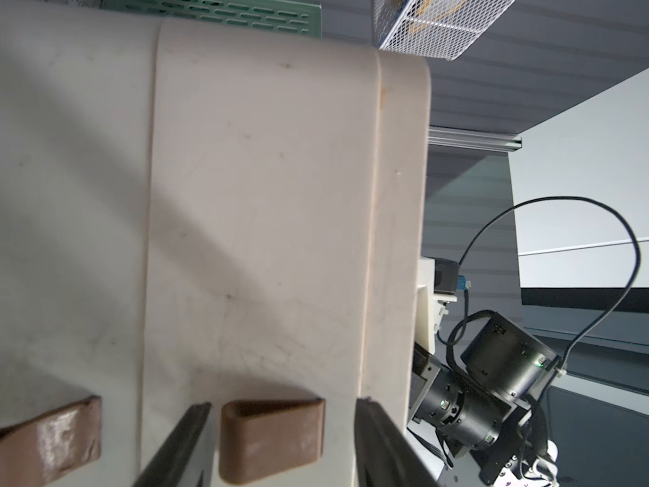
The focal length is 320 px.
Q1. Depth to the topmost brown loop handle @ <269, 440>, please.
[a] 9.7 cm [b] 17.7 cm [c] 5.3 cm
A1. [a] 9.7 cm

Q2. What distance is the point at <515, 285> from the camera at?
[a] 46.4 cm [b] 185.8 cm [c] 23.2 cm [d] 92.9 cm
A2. [d] 92.9 cm

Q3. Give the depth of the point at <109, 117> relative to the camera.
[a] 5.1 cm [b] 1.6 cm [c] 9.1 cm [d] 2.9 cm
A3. [c] 9.1 cm

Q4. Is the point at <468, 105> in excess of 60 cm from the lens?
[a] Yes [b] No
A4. [a] Yes

